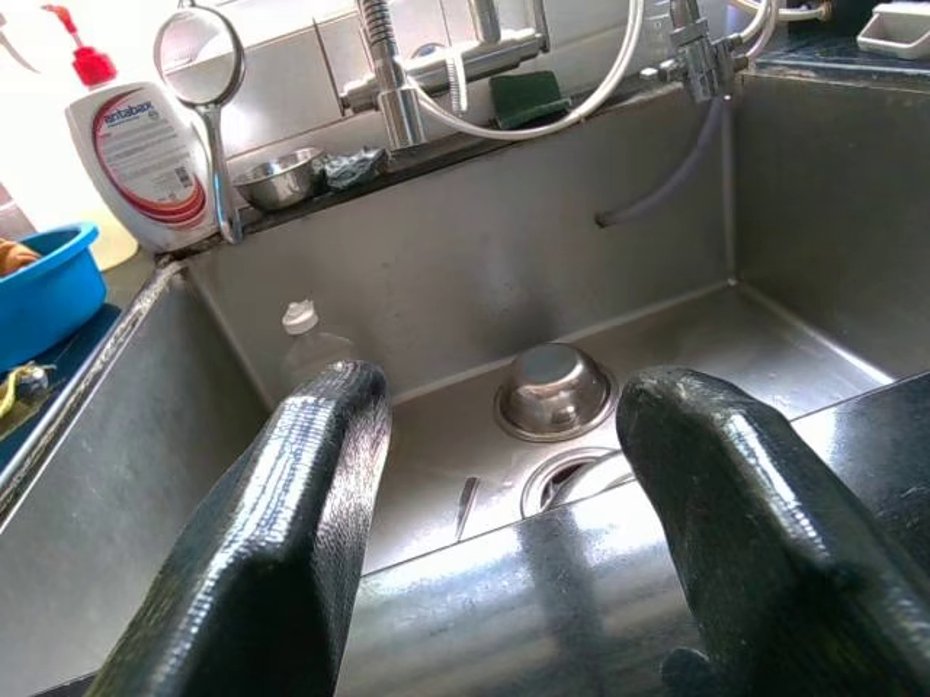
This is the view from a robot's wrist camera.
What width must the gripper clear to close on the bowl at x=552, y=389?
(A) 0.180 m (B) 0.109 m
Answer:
(B)
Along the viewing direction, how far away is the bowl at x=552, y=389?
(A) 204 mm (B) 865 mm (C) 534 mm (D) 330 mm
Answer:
(C)
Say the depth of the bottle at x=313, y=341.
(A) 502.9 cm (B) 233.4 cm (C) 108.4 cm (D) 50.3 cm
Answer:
(D)
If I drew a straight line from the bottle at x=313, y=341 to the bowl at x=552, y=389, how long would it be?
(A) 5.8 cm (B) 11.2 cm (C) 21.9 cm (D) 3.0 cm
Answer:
(C)
